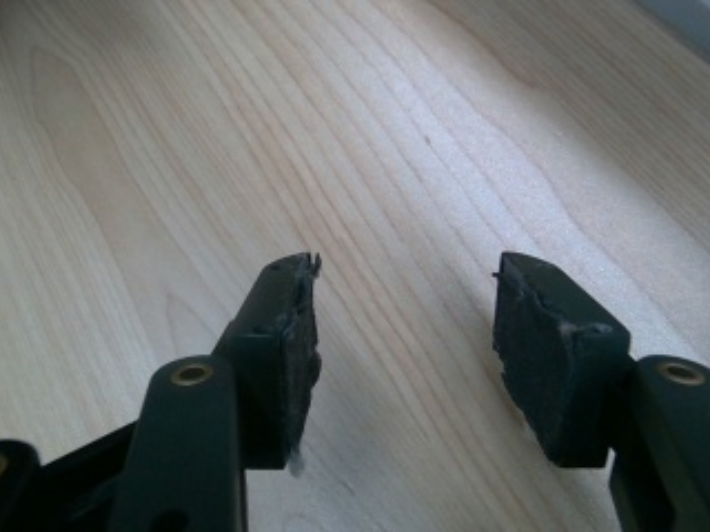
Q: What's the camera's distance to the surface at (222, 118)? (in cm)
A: 16.6
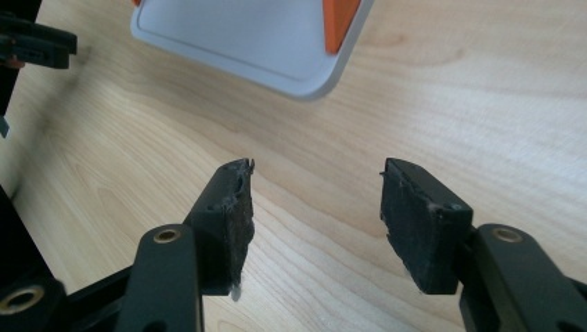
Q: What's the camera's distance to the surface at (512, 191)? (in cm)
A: 13.9
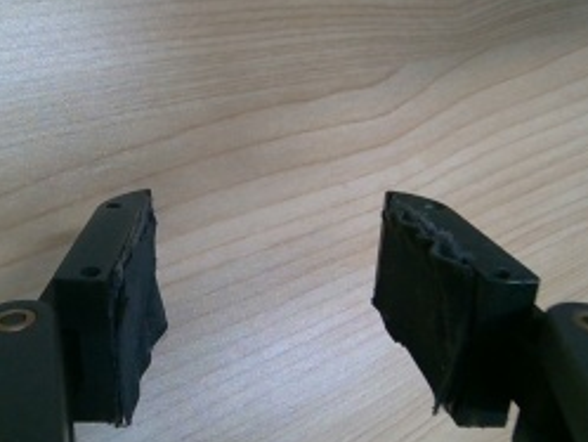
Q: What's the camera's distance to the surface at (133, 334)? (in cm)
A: 8.2
